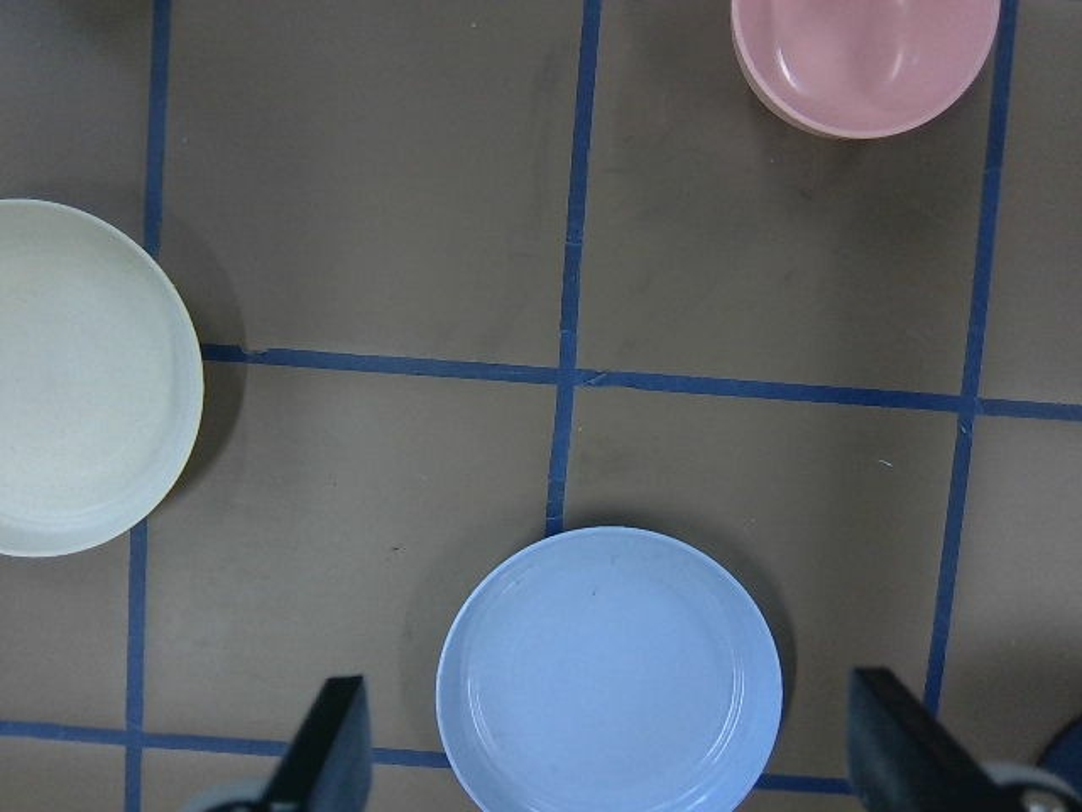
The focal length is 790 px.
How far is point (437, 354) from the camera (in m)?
0.467
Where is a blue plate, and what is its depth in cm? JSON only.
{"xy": [611, 675], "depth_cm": 48.1}
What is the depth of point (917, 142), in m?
0.460
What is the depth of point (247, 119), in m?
0.456
